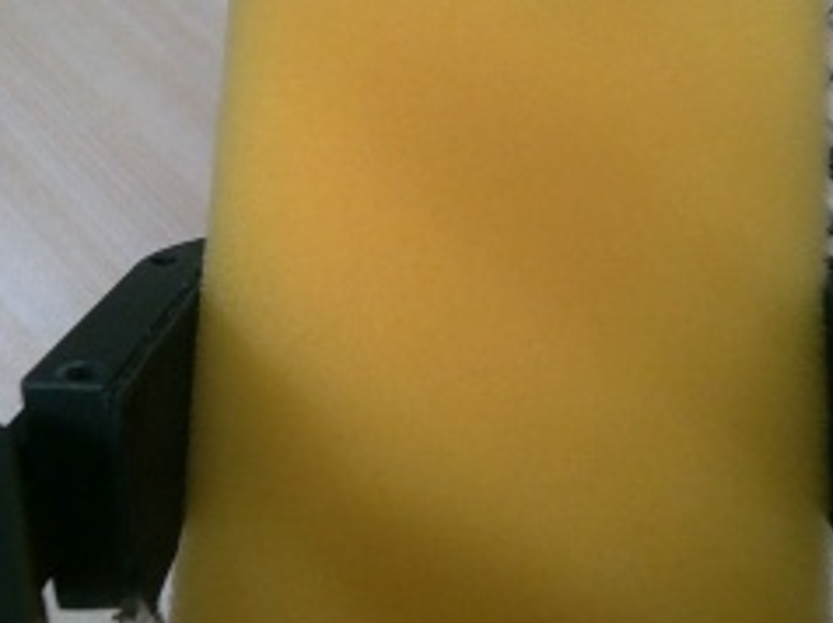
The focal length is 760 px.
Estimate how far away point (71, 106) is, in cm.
22.0
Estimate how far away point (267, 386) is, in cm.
7.9
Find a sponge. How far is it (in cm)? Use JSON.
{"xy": [505, 428], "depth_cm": 7.9}
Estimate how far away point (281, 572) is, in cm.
7.7
